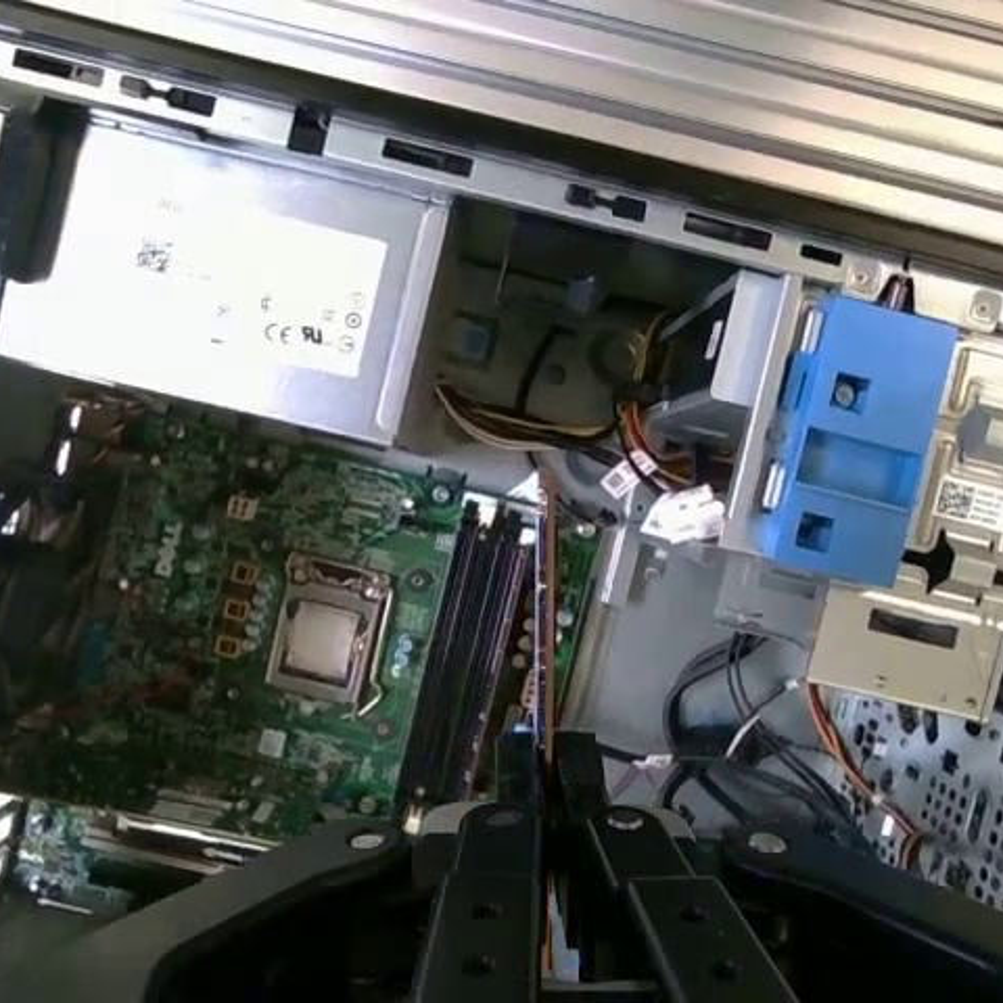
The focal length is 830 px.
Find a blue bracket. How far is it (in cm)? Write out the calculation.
Position in the image: (861, 395)
Opposite edges: (818, 571), (884, 307)
Size in the image = √((884 - 818)² + (571 - 307)²) = 272 px
Real size ≈ 8.1 cm
Distance = focal length · real size / size in the image = 830 · 8.1 / 272 = 24.7 cm
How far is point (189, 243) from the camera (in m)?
0.253
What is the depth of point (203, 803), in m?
0.351
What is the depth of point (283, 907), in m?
0.092
